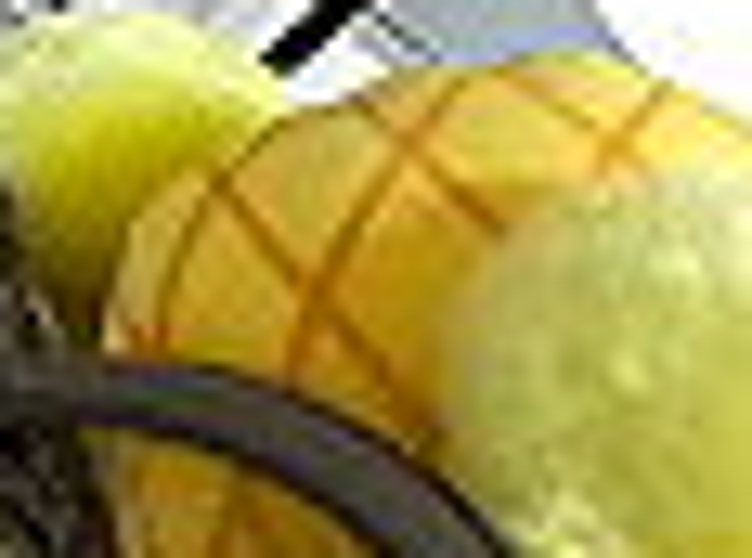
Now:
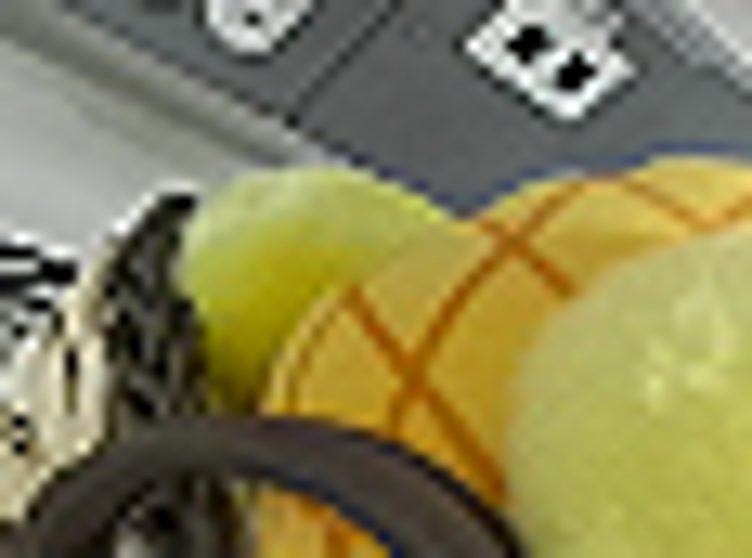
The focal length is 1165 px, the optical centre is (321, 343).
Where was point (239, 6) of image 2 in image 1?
out of view
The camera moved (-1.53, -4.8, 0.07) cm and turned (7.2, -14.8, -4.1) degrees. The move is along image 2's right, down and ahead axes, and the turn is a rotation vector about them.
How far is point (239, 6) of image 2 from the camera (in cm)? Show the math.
Same point in image 1: out of view, so can't triangulate
Depth: about 40.7 cm
